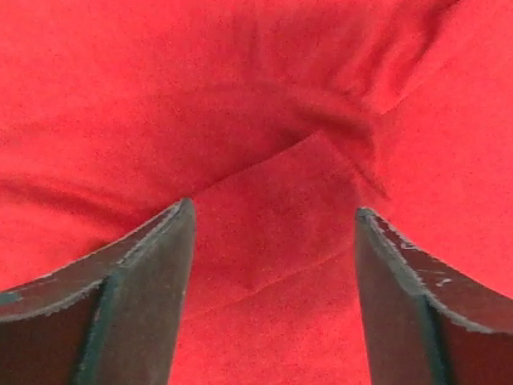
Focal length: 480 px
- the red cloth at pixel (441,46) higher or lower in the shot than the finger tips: Higher
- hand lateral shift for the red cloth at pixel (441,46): Right: 2.9 inches
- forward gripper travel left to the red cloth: 3.8 inches
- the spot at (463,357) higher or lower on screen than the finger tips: Lower
